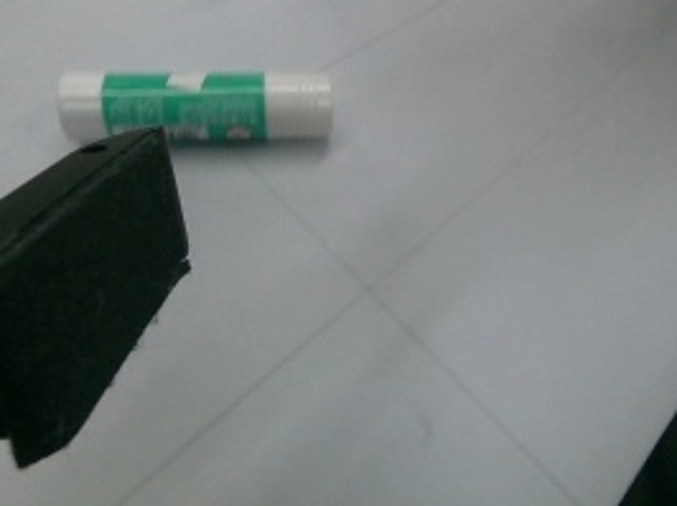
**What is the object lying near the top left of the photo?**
It looks like a glue stick lying on its side.

**Any idea how wide the green glue stick located at (x=194, y=108) is, in m? Digits only.**
0.025

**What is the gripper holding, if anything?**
The gripper doesn't appear to be holding anything.

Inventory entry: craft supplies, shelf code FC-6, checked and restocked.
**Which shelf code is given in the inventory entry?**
The shelf code given is FC-6.

**I'd like the distance from the camera to the green glue stick located at (x=194, y=108). Report lengths in m. Digits only.**
0.200

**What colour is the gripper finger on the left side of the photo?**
Black

**In the real world, how long is the green glue stick located at (x=194, y=108), in m? Digits only.**
0.094

